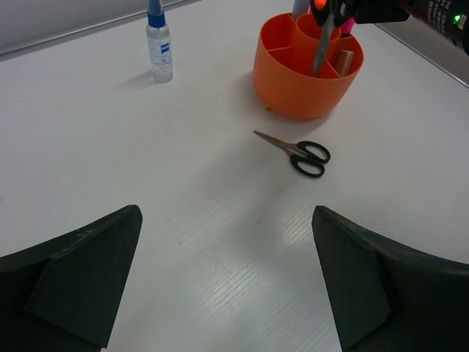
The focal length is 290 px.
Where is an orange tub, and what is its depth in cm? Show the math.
Location: (286, 86)
Opposite edges: (257, 43), (345, 90)
Span in the image = √((345 - 257)² + (90 - 43)²) = 100 px
Real span ≈ 13.4 cm
Depth = focal length × real span / span in the image = 290 × 13.4 / 100 = 38.9 cm
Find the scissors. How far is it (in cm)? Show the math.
Location: (298, 153)
Opposite edges: (254, 130), (323, 165)
Span in the image = √((323 - 254)² + (165 - 130)²) = 77 px
Real span ≈ 11.1 cm
Depth = focal length × real span / span in the image = 290 × 11.1 / 77 = 41.8 cm
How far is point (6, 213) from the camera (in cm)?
31.8
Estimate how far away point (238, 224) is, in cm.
34.7
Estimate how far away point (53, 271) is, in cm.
8.0
